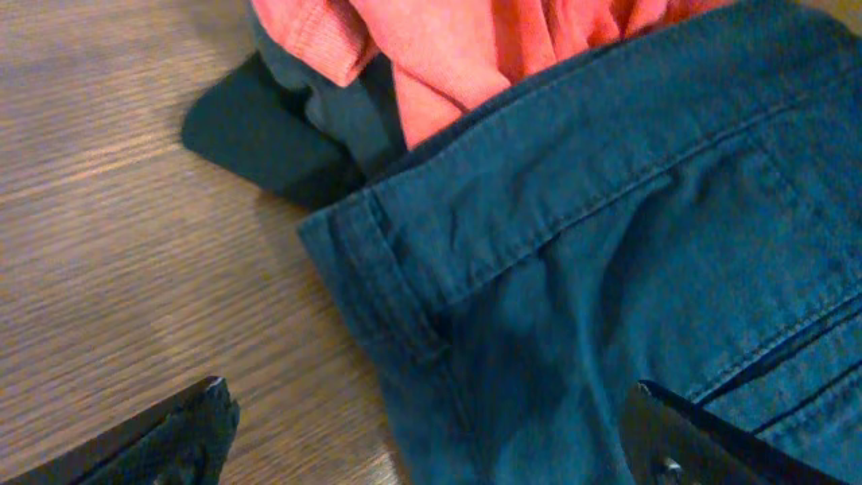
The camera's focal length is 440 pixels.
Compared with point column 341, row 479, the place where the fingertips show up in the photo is higher.
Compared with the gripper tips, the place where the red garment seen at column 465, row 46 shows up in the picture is higher.
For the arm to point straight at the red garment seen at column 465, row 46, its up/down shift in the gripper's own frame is 7.0 cm up.
